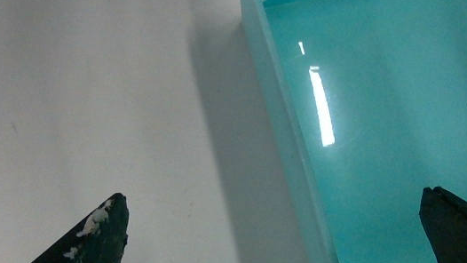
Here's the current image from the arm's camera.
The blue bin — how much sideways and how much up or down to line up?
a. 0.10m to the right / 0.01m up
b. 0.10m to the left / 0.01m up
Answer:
a
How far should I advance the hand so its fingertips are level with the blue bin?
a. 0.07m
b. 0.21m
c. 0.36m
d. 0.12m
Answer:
b
